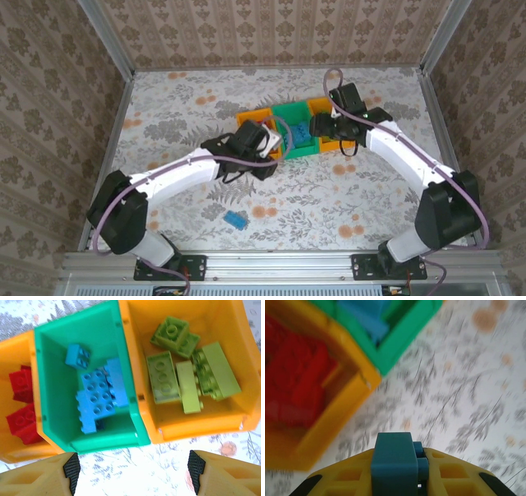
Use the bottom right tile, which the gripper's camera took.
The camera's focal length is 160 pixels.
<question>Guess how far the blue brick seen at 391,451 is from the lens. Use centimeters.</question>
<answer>Roughly 7.1cm</answer>
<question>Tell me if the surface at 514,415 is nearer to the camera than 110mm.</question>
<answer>No</answer>
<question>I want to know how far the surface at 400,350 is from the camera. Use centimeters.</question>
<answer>Roughly 17.5cm</answer>
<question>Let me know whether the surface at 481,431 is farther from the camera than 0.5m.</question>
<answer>No</answer>
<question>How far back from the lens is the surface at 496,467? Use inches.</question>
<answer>Roughly 8.3in</answer>
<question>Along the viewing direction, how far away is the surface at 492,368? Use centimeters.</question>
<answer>Roughly 22.7cm</answer>
